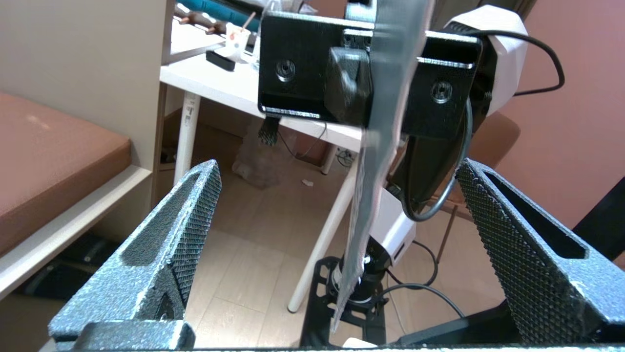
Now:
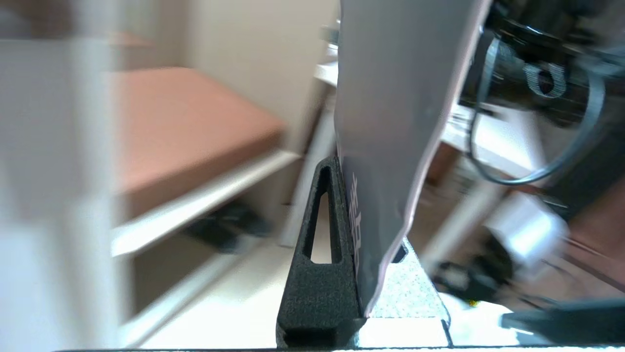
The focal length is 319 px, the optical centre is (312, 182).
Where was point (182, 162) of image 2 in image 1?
out of view
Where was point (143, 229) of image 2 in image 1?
out of view
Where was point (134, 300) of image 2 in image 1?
out of view
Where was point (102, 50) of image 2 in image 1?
out of view
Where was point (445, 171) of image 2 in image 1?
[323, 149]
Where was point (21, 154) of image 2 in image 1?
out of view
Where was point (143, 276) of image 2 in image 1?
out of view
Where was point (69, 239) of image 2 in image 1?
out of view
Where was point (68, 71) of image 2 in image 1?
out of view
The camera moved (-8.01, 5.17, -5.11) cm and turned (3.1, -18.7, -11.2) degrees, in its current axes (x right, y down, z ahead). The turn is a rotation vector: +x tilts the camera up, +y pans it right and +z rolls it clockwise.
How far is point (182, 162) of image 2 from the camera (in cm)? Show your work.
In image 1: out of view, so can't triangulate
Depth ≈ 69.0 cm
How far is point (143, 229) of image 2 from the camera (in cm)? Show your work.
In image 1: out of view, so can't triangulate
Depth ≈ 63.3 cm
